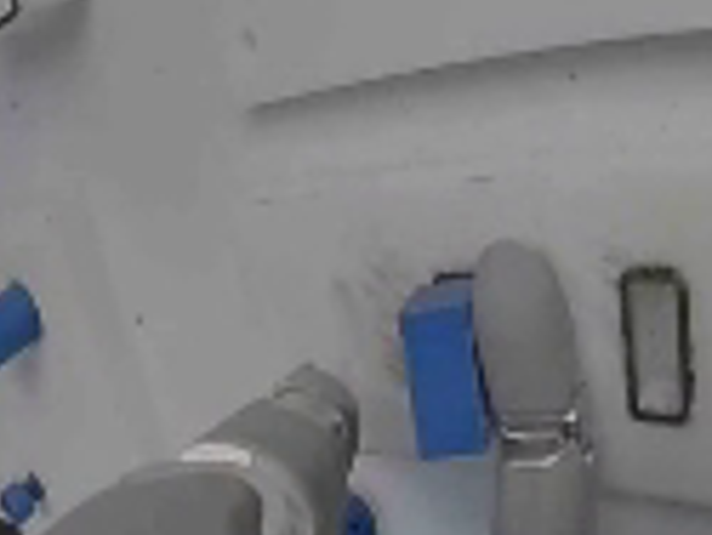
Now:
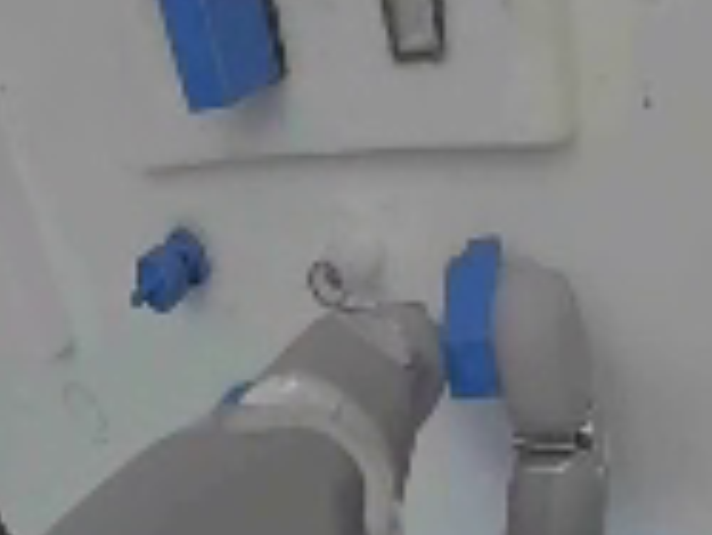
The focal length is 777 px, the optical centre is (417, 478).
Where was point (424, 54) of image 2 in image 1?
[666, 418]
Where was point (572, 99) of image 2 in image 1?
out of view
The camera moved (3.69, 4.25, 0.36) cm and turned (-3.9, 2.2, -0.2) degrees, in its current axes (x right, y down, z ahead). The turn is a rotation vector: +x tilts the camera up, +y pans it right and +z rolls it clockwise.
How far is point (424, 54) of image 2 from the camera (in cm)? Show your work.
Same point in image 1: (666, 418)
Lens distortion: too large to triangulate
Depth ~ 12.8 cm
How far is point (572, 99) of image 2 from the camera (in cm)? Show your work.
Same point in image 1: out of view, so can't triangulate
Depth ~ 12.4 cm
